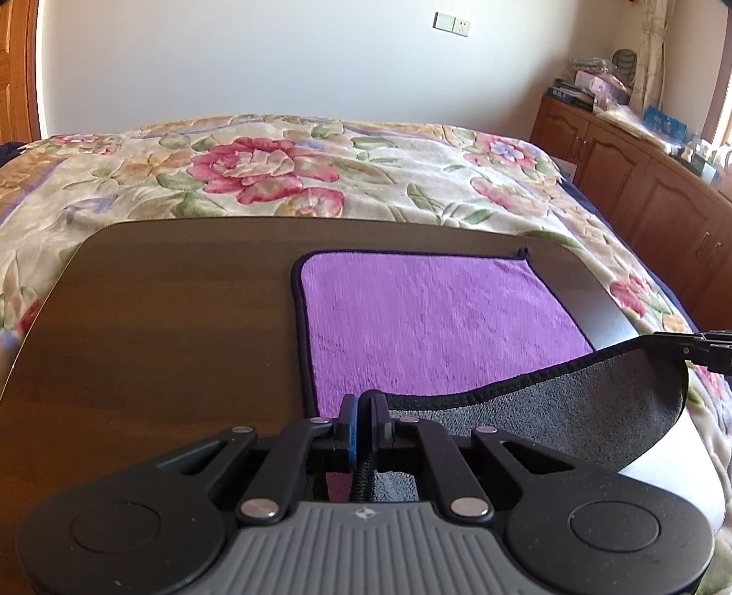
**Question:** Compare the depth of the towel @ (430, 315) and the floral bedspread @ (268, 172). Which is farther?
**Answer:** The floral bedspread

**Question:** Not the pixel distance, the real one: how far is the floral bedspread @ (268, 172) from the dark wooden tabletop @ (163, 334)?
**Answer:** Approximately 38.0 cm

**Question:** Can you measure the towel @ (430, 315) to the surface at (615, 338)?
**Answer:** Approximately 23.8 cm

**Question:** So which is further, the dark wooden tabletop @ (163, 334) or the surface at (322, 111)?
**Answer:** The surface at (322, 111)

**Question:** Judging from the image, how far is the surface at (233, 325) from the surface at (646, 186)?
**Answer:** Approximately 141.3 cm

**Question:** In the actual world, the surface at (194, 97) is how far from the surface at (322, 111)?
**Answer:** Approximately 57.0 cm

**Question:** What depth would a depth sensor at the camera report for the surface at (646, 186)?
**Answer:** Approximately 96.9 cm

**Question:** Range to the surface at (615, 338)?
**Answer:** Approximately 33.8 cm

